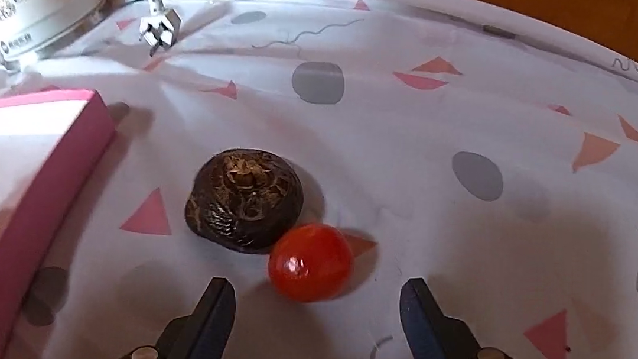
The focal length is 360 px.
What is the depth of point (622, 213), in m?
0.147
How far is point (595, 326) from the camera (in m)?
0.115
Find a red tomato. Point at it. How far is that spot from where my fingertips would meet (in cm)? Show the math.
Where the fingertips would meet: at (318, 288), depth: about 12.9 cm
Red tomato: at (311, 261), depth: about 12.1 cm
Ahead = object depth - fingertip depth = 12.1 - 12.9 = -0.8 cm
Right of the fingertips: about -0.2 cm
Down from the fingertips: about -1.2 cm
Total distance = sqrt(ahead^2 + right^2 + down^2) = sqrt((-0.8)^2 + (-0.2)^2 + (-1.2)^2) = 1.5 cm
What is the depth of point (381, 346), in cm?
12.0
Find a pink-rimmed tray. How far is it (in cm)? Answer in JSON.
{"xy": [29, 213], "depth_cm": 12.3}
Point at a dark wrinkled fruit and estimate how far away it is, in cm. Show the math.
Pixel: (245, 207)
Opposite edges: (194, 180), (298, 218)
Span in the image = sqrt((298 - 194)^2 + (218 - 180)^2) = 111 px
Actual span: about 4.5 cm
Depth = focal length * actual span / span in the image = 360 * 4.5 / 111 = 14.6 cm
